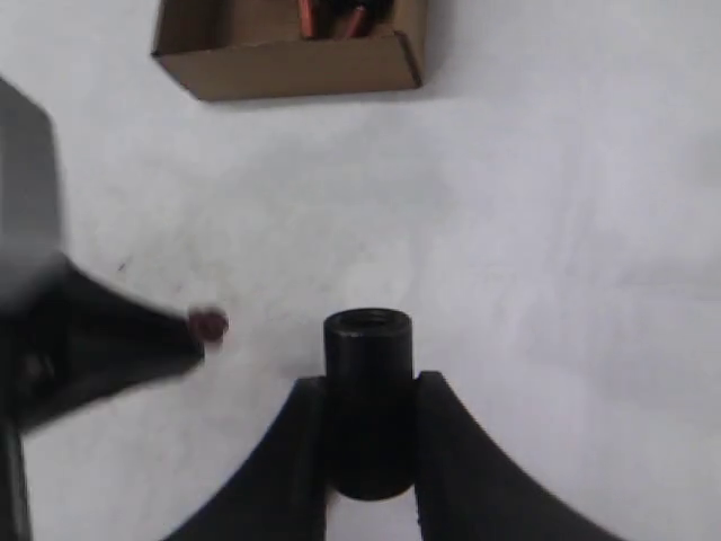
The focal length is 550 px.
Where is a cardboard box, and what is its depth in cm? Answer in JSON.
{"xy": [287, 68], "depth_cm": 31.7}
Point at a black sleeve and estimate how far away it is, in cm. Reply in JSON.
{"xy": [368, 344], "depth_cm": 10.0}
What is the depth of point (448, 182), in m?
0.292
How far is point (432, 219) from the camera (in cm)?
28.9
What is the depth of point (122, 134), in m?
0.369
